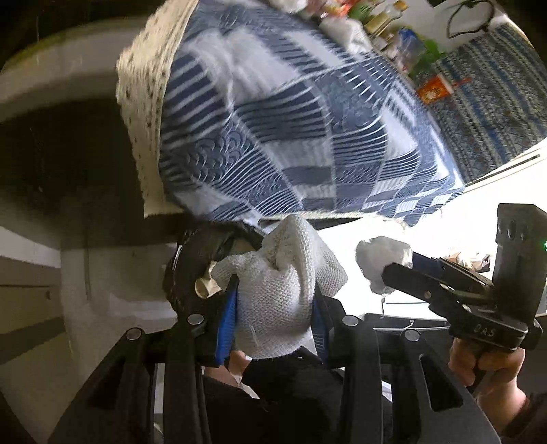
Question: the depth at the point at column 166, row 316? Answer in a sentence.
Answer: The camera sees the point at column 166, row 316 at a depth of 75.4 centimetres.

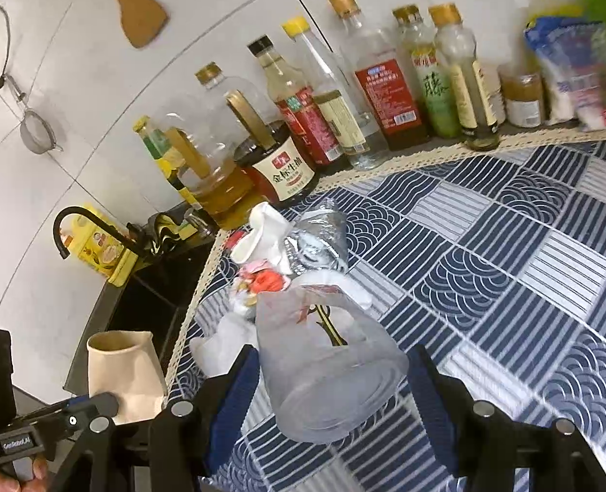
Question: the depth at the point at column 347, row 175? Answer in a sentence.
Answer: The camera sees the point at column 347, row 175 at a depth of 44.5 centimetres.

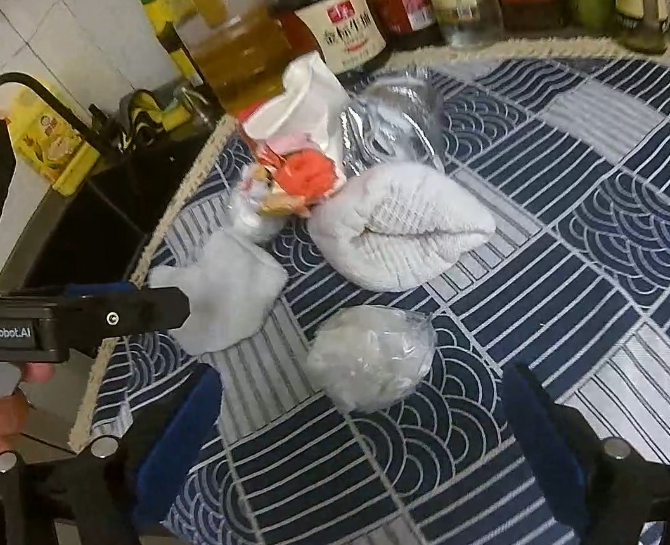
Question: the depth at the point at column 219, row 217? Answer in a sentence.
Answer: The camera sees the point at column 219, row 217 at a depth of 32.8 centimetres.

